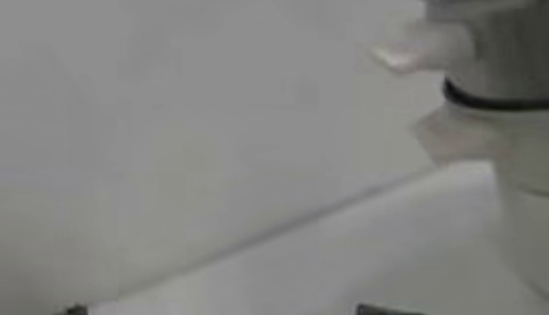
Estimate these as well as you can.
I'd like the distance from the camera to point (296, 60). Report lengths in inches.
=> About 28.6 inches from the camera.
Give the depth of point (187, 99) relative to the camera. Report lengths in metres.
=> Roughly 0.730 metres.
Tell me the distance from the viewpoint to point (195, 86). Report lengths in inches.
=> Its depth is about 28.6 inches.
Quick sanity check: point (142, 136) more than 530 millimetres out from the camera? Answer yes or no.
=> yes
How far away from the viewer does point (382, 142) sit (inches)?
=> Somewhere near 29.6 inches.
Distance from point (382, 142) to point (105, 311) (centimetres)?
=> roughly 35.6 centimetres
